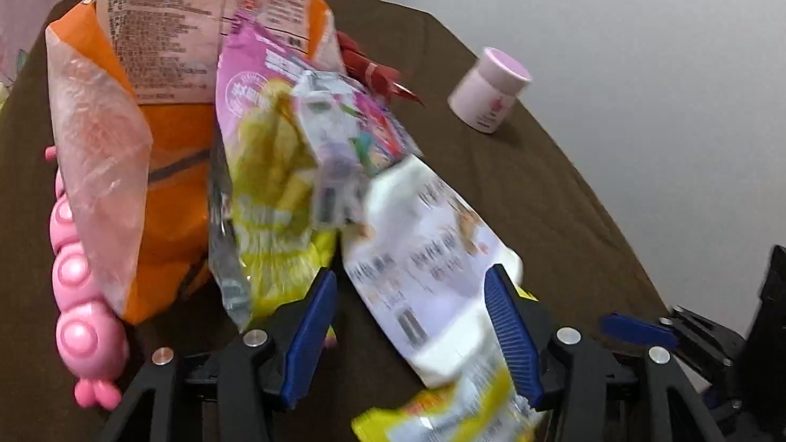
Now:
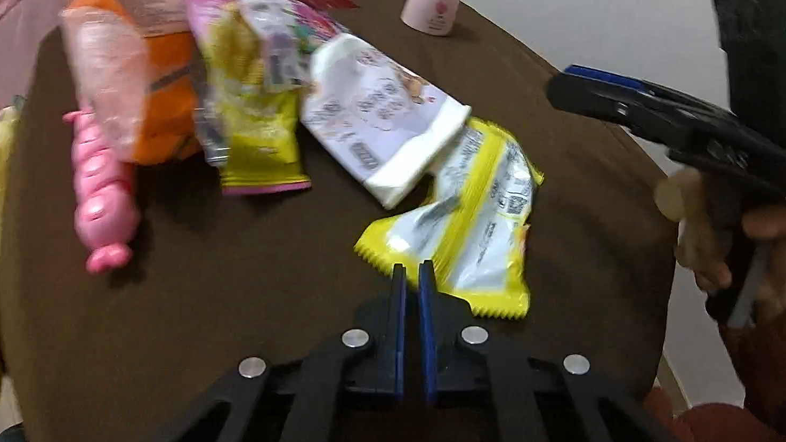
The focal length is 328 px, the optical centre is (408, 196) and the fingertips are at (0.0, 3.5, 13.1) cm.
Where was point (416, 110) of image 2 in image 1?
[470, 266]
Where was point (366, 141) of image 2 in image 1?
[414, 308]
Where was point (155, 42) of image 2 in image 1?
[164, 114]
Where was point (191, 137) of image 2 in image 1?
[201, 265]
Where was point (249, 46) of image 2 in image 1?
[289, 152]
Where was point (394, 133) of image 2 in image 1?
[445, 299]
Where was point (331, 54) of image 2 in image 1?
[393, 187]
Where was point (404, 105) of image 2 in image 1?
[460, 263]
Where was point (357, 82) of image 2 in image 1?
[414, 227]
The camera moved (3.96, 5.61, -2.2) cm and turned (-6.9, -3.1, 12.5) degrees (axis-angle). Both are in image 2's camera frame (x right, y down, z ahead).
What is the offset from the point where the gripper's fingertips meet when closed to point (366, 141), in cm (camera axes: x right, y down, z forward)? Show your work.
Same point in image 1: (414, 308)
Lens distortion: small
With the camera's turn undone = (414, 308) rotated by (6.9, 3.1, -12.5) degrees = (450, 260)
Parallax in y = 260 - 141 = 119 px
Pixels from centre = 260 - 196 = 64 px
Depth = (focal length * move down - pixels from centre * move ahead) / parallax = (328 * 5.61 - 64 * (-2.2)) / 119 = (1840.08 - (-140.8)) / 119 = 1980.88 / 119 = 16.6 cm
Right of the camera = (x - centre x) * depth / focal length = (366 - 408) * 16.6 / 328 = -2.1 cm
Down from the camera = (y - centre y) * depth / focal length = (141 - 196) * 16.6 / 328 = -2.8 cm
Offset = (right, down, depth) - fingertips = (-2.1, -2.8, 16.6) - (0.0, 3.5, 13.1) = (-2.1, -6.3, 3.5) cm
Between the fingers? no
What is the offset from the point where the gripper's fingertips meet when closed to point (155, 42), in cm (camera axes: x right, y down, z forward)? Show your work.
Same point in image 1: (164, 114)
Lens distortion: too large to triangulate
Estimated depth: about 11.2 cm
Right of the camera: about -12.5 cm
Down from the camera: about -7.6 cm
Offset = (right, down, depth) - fingertips = (-12.5, -7.6, 11.2) - (0.0, 3.5, 13.1) = (-12.5, -11.1, -1.9) cm
Between the fingers? no
